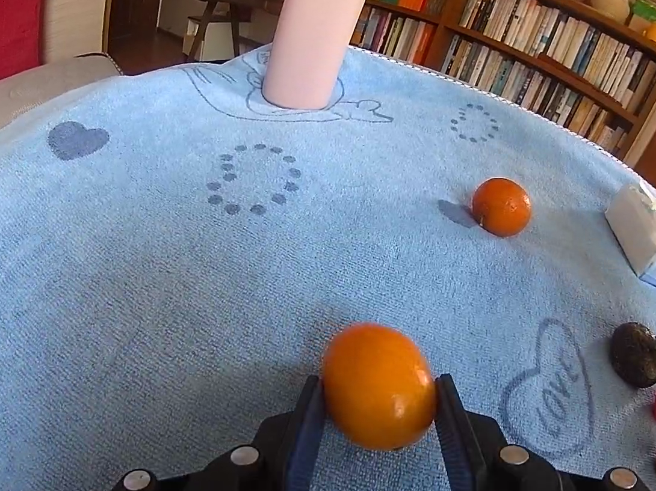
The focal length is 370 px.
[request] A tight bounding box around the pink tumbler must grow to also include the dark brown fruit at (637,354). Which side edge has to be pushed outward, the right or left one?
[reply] right
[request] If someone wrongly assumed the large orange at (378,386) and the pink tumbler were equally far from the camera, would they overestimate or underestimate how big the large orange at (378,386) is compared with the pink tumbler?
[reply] overestimate
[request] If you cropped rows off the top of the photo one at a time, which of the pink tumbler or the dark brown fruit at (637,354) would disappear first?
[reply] the pink tumbler
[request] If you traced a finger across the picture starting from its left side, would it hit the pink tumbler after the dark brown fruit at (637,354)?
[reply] no
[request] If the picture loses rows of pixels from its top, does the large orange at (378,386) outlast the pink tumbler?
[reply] yes
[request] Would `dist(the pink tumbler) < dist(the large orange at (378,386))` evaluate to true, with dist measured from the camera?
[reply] no
